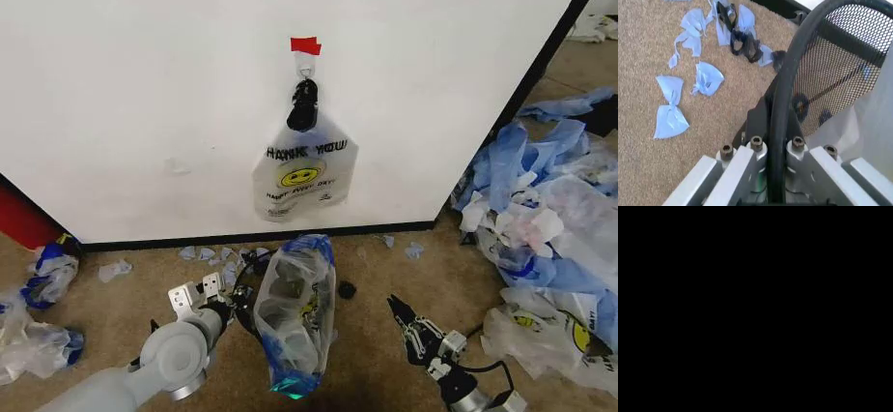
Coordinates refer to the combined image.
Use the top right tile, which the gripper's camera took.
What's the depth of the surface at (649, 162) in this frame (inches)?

10.6 inches

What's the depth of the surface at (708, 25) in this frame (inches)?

13.9 inches

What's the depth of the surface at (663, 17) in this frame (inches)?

12.5 inches

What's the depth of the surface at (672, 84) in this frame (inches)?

11.8 inches

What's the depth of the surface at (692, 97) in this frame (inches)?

12.4 inches

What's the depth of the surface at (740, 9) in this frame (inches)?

14.9 inches

